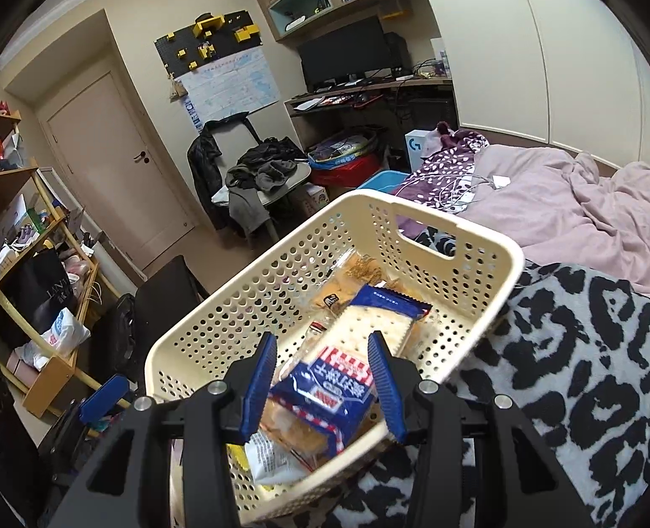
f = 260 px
Query: How far away from the viewer does the surface at (431, 153) sit?
Result: 106 centimetres.
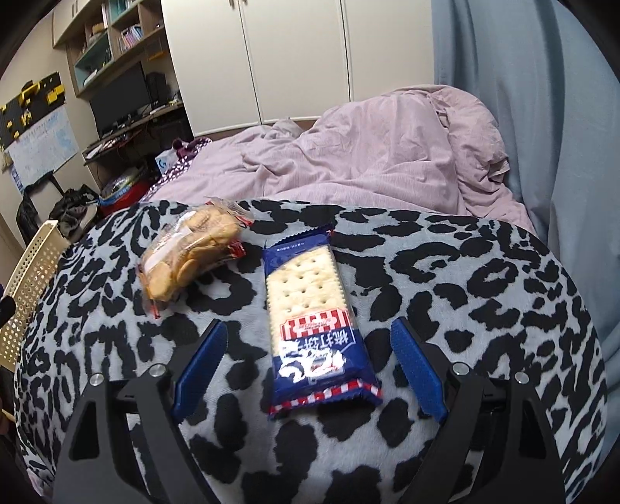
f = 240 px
Query: How far away from the viewer does the surface at (285, 197) sit?
Result: 40 centimetres.
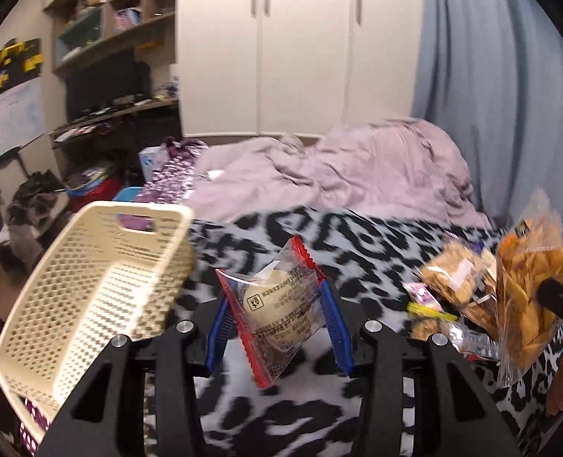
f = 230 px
Query: How far away from the viewer does the surface at (147, 147) sit?
Result: 115 centimetres.
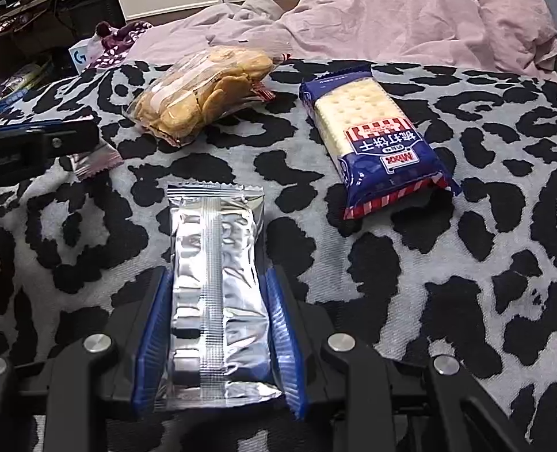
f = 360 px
Query: How far away from the viewer does the surface at (129, 138) sit?
Result: 23 centimetres.
